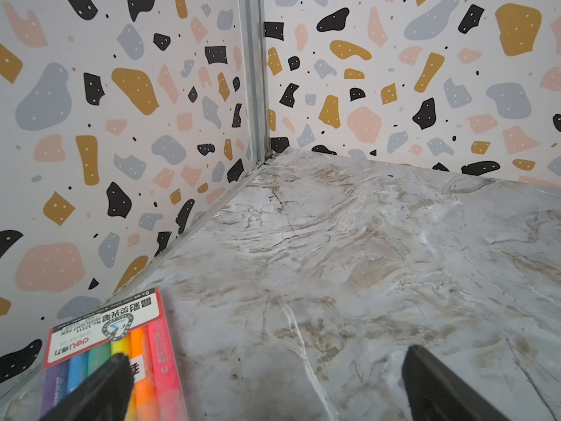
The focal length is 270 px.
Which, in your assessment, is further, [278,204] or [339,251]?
[278,204]

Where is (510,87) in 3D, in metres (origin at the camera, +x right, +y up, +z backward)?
(0.307, 0.154, -0.386)

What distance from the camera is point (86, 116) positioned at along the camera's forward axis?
26.5 cm

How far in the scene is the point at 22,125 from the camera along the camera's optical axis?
22.0 cm

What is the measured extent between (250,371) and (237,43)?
1.504 feet

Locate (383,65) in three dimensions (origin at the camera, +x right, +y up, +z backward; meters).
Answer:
(0.157, 0.208, -0.428)

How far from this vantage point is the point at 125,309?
0.773ft

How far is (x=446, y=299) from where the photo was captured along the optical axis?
10.13 inches

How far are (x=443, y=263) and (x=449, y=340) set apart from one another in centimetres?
8.9

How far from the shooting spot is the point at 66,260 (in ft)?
0.898

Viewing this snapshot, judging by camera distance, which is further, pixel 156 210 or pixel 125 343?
pixel 156 210

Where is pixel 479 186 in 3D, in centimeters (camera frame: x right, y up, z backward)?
(28.5, 3.1, -41.0)

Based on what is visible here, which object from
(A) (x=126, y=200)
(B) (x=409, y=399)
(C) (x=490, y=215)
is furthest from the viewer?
(C) (x=490, y=215)

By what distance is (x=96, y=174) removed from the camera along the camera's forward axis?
0.938 feet

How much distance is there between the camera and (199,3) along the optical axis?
0.367 meters

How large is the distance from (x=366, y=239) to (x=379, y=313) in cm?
9.8

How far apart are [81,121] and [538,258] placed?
48.7 centimetres

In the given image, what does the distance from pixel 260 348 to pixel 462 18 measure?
0.447 metres

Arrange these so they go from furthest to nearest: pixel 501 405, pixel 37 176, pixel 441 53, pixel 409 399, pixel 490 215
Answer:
pixel 441 53 → pixel 490 215 → pixel 37 176 → pixel 501 405 → pixel 409 399

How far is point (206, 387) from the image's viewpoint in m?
0.200

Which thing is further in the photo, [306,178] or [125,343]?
[306,178]

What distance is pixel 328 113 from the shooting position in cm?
50.0

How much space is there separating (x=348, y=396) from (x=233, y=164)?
1.343ft
